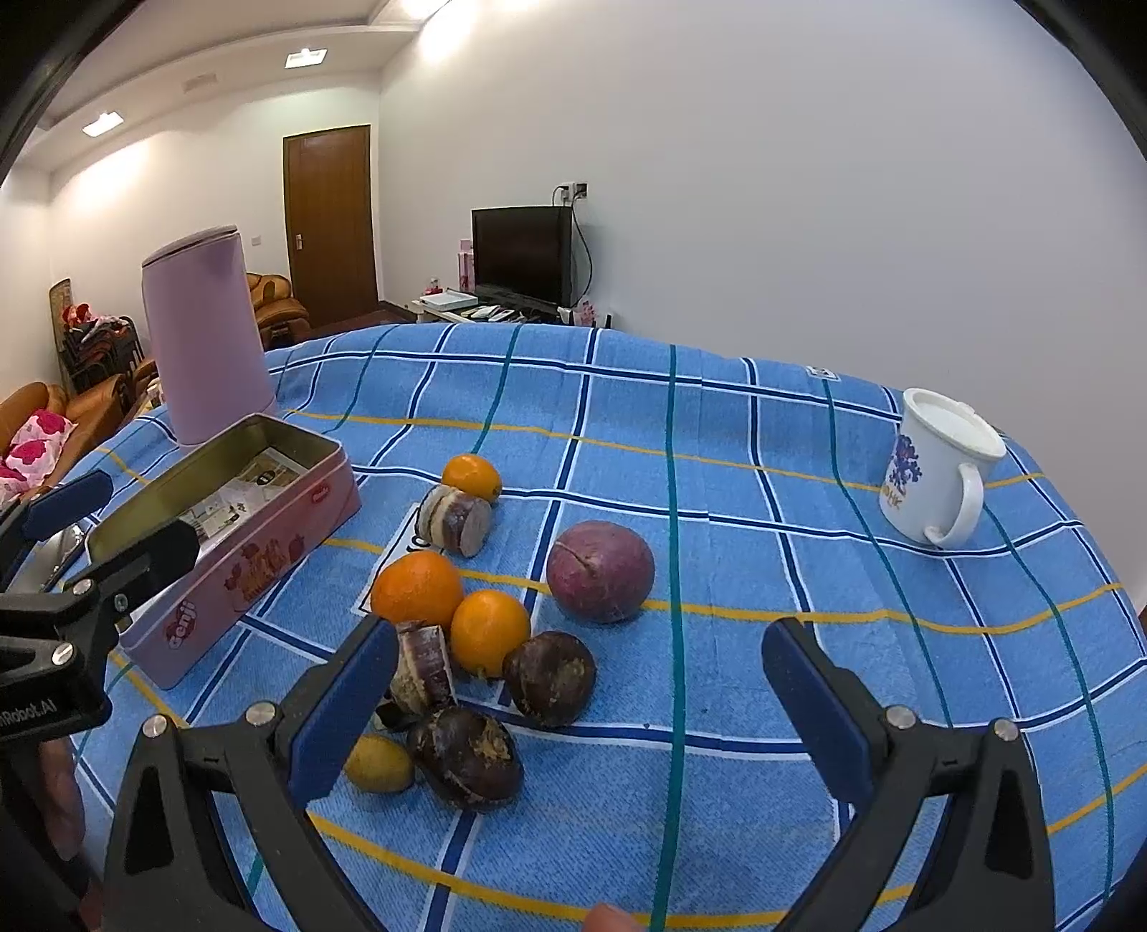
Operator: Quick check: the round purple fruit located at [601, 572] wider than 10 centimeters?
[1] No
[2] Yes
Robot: 1
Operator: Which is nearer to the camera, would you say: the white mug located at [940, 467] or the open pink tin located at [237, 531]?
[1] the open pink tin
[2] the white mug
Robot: 1
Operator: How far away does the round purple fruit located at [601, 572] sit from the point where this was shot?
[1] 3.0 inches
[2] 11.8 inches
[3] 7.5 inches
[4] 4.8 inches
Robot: 3
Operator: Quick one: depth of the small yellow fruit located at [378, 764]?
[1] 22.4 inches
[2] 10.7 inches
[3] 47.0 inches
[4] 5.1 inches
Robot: 4
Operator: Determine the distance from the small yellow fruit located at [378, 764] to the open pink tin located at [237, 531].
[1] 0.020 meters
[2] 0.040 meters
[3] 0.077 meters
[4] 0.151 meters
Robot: 4
